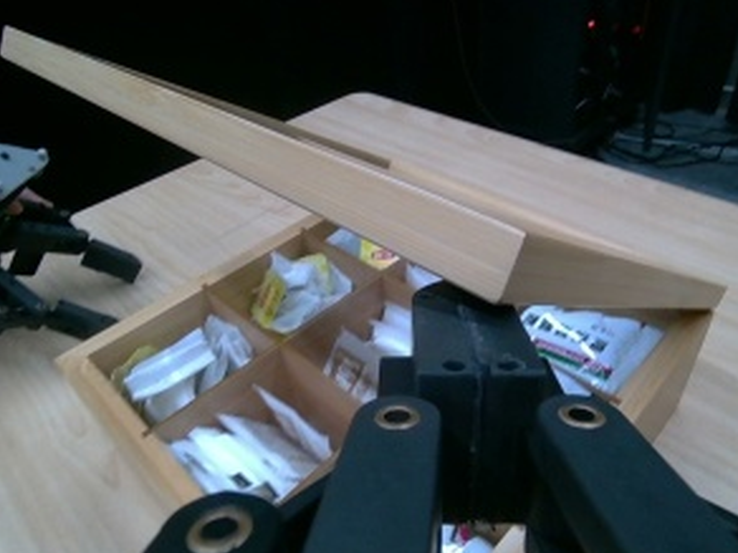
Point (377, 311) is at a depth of 301 millimeters.
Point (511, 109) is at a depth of 1785 millimeters.
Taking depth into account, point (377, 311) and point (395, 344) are 30 millimeters apart.
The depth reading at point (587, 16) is 1556 millimeters.
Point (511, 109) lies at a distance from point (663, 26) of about 490 millimeters.
